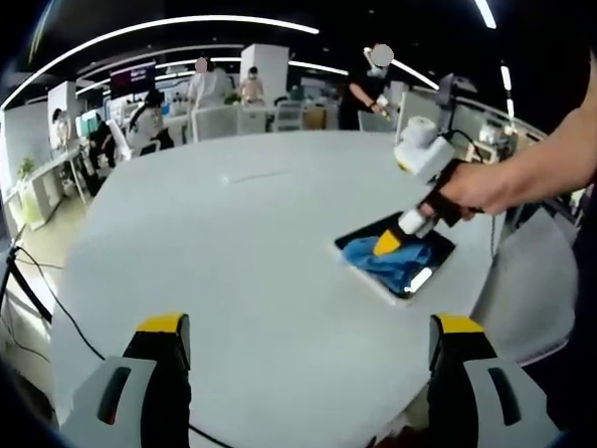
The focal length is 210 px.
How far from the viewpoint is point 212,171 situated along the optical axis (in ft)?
2.041

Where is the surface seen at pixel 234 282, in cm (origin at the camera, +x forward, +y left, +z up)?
(27.8, 8.8, -8.1)

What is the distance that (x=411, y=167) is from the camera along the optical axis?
0.760 ft

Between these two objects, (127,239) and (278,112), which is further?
(278,112)

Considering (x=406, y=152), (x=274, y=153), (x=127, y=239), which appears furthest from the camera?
(x=274, y=153)

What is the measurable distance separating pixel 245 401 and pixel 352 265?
0.235m

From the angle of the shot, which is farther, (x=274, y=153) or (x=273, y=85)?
(x=273, y=85)

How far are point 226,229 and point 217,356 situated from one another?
0.236 m

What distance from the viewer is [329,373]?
0.592ft

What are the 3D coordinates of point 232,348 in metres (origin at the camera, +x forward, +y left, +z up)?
(0.198, 0.073, -0.136)

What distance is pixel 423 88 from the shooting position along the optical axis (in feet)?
14.572

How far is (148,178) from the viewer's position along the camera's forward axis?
1.910 feet

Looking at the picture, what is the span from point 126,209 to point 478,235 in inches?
35.54

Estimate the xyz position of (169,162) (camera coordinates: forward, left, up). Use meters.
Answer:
(0.718, 0.519, 0.245)

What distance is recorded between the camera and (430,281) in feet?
0.936

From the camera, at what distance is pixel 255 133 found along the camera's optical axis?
2846mm

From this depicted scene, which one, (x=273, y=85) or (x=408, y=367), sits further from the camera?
(x=273, y=85)

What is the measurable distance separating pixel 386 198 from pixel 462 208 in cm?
30.6

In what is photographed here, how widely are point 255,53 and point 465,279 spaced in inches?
251.43

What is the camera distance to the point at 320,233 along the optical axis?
381mm

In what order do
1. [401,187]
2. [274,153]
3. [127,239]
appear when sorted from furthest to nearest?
[274,153] > [401,187] > [127,239]

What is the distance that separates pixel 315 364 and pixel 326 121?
4791mm

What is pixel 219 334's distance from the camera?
21.0cm
